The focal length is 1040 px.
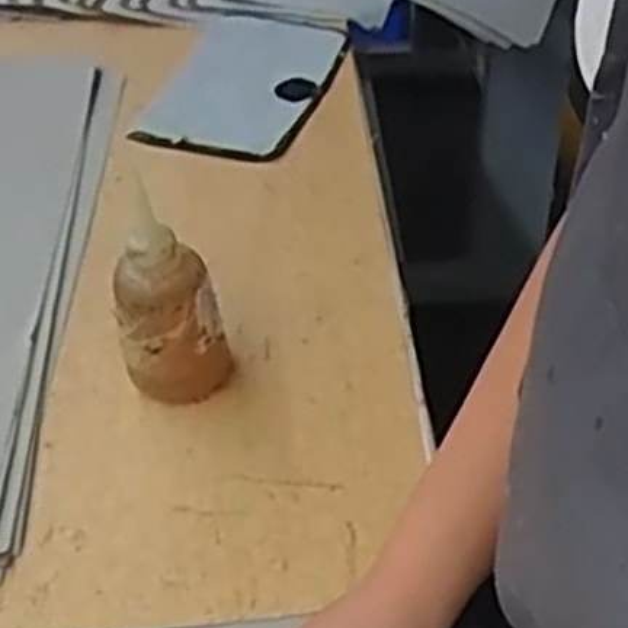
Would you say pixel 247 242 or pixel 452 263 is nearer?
pixel 247 242

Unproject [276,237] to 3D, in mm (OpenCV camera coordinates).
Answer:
(-27, -56, 770)

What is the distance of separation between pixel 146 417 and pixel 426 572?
299 mm

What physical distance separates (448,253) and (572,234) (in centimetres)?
123.1

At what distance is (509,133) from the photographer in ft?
4.815

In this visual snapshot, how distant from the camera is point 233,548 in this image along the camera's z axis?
58.8 centimetres

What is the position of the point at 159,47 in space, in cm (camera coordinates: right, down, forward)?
(-13.8, -23.9, 95.7)

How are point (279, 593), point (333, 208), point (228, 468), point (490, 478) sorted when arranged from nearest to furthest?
point (490, 478)
point (279, 593)
point (228, 468)
point (333, 208)

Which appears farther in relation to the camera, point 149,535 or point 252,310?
point 252,310

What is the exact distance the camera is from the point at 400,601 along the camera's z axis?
1.328 feet

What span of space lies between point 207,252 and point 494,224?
0.809 m

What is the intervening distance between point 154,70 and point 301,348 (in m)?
0.353

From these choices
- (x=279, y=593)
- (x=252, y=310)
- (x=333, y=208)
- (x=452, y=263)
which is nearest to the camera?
(x=279, y=593)

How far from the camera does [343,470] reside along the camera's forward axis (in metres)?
0.626

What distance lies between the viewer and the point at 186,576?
0.576 metres

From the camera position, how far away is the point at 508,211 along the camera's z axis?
4.899 ft

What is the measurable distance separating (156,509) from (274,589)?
89 mm

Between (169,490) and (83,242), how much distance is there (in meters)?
0.246

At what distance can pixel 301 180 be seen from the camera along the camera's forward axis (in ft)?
2.703

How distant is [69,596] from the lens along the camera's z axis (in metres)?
0.568

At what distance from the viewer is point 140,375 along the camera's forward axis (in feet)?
2.180

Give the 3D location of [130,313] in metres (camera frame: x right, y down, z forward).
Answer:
(-0.109, 0.000, 0.629)
